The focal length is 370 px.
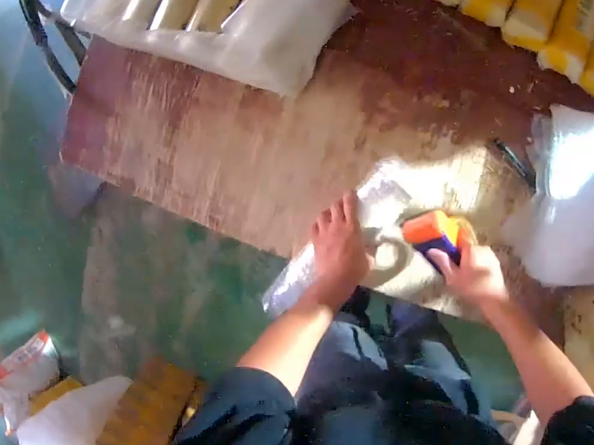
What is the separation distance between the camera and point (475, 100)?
0.621 m

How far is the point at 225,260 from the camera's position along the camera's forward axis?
1.641 m

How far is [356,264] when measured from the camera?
566mm

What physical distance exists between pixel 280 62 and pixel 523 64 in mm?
480

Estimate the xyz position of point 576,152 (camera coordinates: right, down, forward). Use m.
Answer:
(0.520, -0.132, 0.541)

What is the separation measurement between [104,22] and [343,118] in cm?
53.2

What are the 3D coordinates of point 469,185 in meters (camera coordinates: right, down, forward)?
(0.325, -0.070, 0.649)

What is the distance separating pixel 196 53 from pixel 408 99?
1.271ft

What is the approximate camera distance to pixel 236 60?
0.539m

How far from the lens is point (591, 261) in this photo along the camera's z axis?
22.88 inches

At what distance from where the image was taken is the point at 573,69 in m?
0.515

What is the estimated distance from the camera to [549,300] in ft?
2.200

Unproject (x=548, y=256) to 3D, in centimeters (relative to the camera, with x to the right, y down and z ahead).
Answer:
(47.9, 7.2, 59.4)

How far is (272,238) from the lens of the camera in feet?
2.451

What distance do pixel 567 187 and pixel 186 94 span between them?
0.770 meters

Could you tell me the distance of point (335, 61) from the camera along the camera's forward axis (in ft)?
2.127

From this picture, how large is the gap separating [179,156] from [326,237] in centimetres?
36.0
